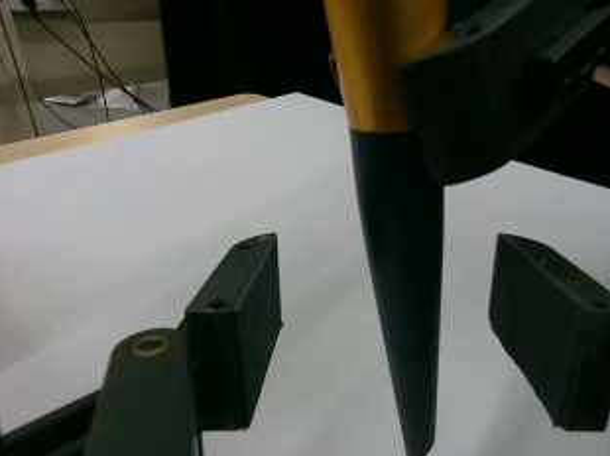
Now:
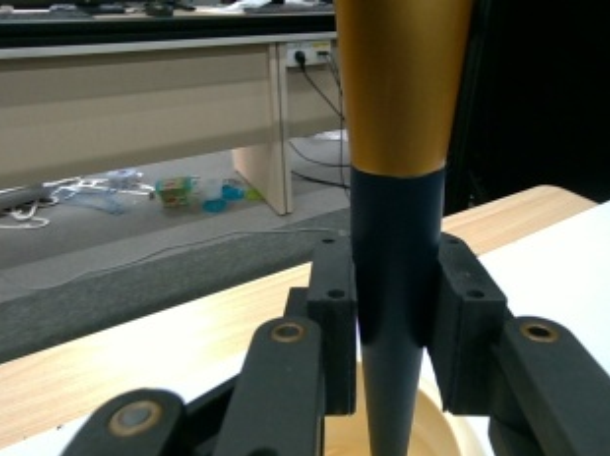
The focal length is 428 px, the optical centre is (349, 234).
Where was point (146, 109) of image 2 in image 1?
out of view
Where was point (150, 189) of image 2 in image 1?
out of view
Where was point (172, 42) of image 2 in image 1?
out of view
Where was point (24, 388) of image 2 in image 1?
out of view
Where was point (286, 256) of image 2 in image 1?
hidden
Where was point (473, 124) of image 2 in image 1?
[235, 72]
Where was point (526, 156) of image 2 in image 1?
hidden
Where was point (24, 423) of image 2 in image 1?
out of view
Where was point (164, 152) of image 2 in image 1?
out of view
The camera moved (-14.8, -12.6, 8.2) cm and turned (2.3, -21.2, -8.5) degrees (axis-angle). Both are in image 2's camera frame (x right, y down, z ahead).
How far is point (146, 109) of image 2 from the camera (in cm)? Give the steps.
In image 1: out of view, so can't triangulate
Depth by eye ≈ 116.8 cm
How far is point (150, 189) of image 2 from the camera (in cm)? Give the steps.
In image 1: out of view, so can't triangulate
Depth by eye ≈ 180.6 cm
